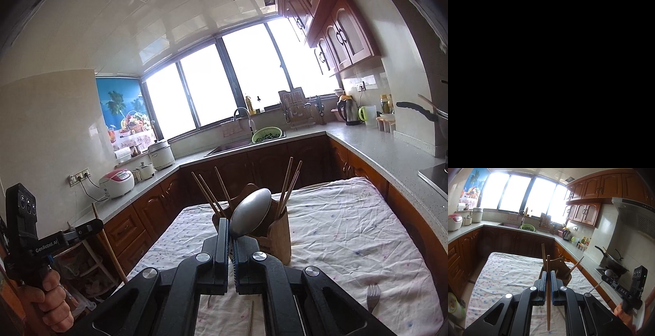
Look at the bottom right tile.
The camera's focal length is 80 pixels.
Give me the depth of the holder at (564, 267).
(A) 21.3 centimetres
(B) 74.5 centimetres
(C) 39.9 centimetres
(C)
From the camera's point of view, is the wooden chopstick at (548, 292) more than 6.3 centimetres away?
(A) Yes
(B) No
(A)
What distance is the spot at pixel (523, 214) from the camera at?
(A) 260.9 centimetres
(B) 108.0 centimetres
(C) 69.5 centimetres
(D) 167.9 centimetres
(D)
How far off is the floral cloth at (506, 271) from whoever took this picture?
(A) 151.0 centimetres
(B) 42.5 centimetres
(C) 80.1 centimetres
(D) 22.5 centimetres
(B)
